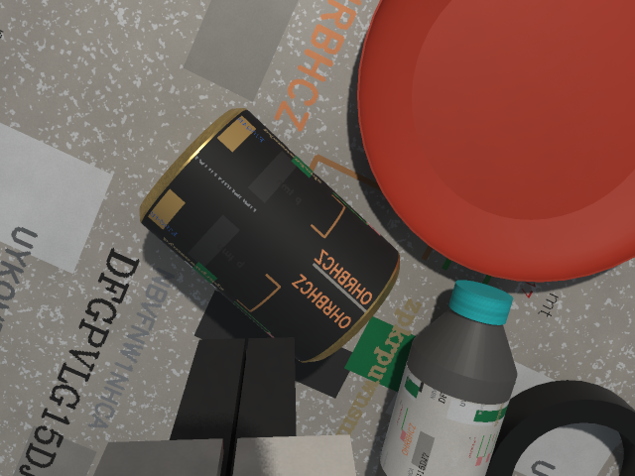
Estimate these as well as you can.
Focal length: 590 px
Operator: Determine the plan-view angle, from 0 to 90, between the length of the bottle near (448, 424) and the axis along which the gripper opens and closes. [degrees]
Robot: 77
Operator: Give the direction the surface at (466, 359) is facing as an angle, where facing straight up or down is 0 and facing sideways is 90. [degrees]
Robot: 35
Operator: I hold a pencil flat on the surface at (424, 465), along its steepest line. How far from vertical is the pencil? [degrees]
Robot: 63
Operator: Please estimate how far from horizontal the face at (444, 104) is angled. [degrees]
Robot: 0
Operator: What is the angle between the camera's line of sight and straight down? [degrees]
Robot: 12
